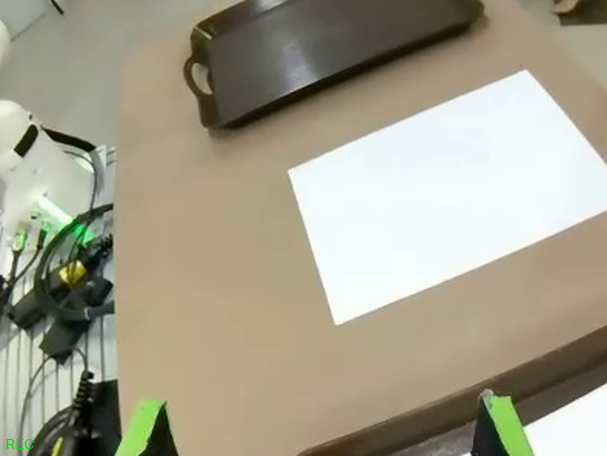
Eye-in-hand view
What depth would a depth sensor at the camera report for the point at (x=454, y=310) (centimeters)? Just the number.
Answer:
46.7
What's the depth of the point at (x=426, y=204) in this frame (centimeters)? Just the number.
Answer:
54.0
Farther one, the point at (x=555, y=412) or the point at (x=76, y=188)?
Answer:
point at (x=76, y=188)
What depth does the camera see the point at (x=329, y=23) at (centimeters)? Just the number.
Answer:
76.9
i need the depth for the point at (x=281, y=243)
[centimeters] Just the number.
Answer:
57.7
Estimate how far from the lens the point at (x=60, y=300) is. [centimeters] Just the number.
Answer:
84.6
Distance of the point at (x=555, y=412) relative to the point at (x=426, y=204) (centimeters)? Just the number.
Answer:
23.9
